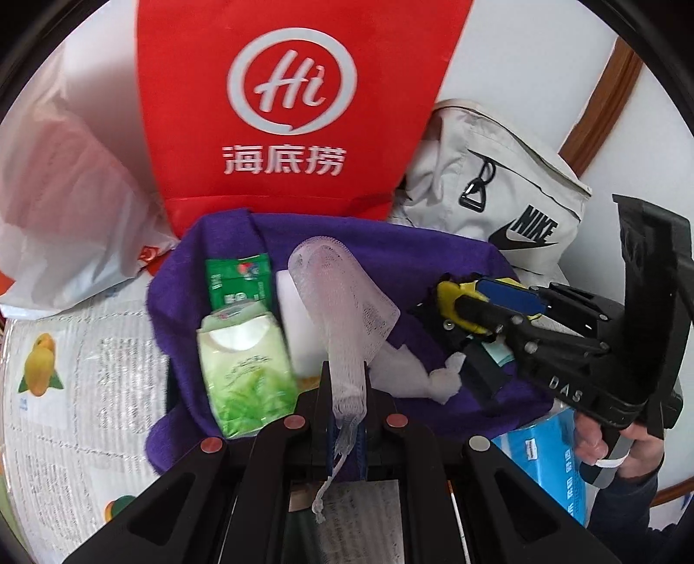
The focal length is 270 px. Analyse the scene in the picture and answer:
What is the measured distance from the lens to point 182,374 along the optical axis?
5.62 inches

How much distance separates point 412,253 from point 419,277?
2.6 centimetres

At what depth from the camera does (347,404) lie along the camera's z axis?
83 millimetres

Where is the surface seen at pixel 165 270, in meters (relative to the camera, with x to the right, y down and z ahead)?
(-0.136, -0.024, 0.171)

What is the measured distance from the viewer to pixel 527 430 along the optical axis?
0.158m

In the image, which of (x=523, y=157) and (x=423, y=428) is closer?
(x=423, y=428)

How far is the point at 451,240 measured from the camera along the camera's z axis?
0.899 ft

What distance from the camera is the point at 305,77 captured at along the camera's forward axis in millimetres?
128

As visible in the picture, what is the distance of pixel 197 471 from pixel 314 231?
8.49 inches

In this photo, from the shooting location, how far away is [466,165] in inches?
9.65

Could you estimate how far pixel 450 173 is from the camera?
25.6 cm

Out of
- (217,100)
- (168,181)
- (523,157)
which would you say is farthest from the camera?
(523,157)

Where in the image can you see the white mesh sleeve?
(343, 300)

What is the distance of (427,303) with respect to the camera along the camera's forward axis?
0.807ft

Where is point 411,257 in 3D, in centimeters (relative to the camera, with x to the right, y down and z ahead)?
(7.3, -4.7, 27.5)

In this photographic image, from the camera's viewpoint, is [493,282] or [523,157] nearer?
[493,282]

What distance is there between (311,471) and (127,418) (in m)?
0.178

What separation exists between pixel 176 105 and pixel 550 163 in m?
0.401
